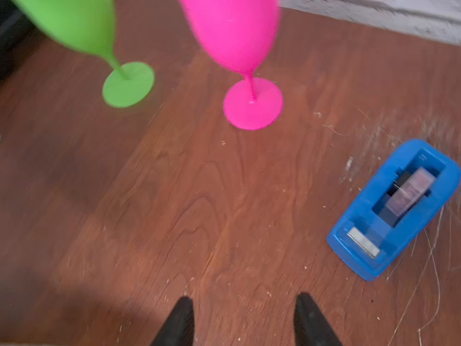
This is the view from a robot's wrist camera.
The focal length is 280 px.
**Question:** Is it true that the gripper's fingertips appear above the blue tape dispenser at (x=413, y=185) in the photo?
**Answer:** no

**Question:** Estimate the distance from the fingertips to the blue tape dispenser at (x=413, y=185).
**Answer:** 7.3 inches

